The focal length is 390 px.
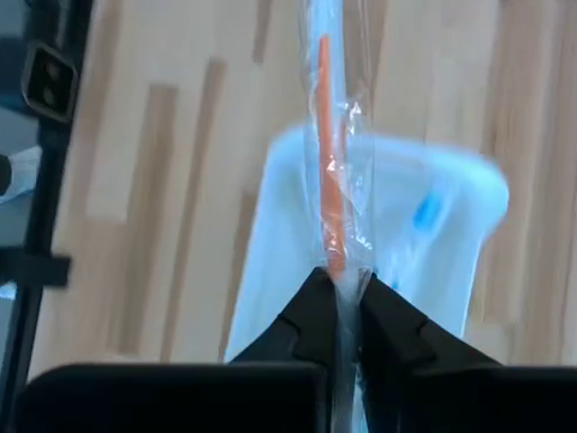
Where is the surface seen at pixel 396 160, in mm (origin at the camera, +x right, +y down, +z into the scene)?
(66, -34, 236)

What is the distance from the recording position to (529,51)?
29.9 centimetres

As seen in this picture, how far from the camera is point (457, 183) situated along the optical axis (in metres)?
0.229

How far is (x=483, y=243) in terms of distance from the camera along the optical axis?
0.291m

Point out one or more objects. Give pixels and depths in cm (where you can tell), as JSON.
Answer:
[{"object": "white tray", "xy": [450, 241], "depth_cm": 26.1}, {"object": "wrapped toothbrush", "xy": [333, 259]}, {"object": "orange-pink handle", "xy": [329, 181]}]

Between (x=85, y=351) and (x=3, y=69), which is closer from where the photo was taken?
(x=3, y=69)

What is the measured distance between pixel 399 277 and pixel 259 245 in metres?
0.103

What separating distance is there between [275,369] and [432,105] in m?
0.306

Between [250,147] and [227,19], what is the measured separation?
0.105 meters

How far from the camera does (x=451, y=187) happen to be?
0.234 metres

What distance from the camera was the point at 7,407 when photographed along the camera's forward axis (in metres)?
0.301

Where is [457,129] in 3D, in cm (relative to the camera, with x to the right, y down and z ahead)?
(13.2, -6.8, 29.8)

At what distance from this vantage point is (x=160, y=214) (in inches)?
12.03

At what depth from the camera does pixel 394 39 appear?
0.305m

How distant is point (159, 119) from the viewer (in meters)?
0.311

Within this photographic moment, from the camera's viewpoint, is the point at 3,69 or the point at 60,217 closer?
the point at 3,69

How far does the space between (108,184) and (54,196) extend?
44 mm
